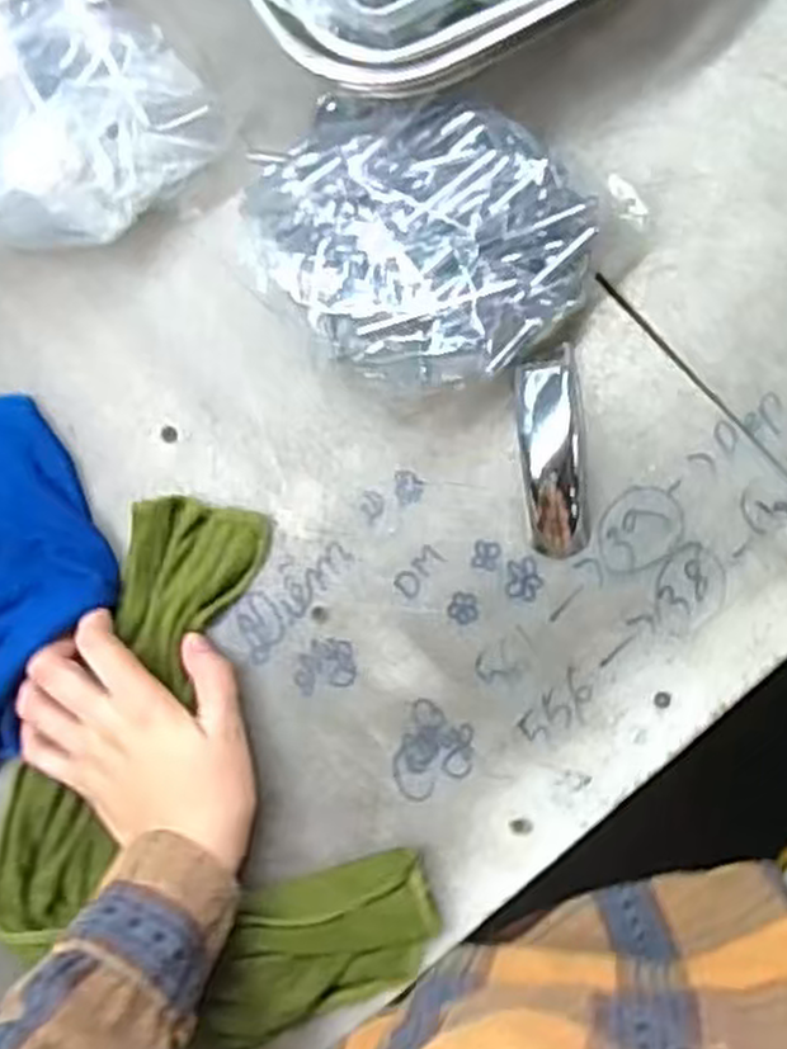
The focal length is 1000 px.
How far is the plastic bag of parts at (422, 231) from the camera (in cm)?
49.7
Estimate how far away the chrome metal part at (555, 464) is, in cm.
51.8
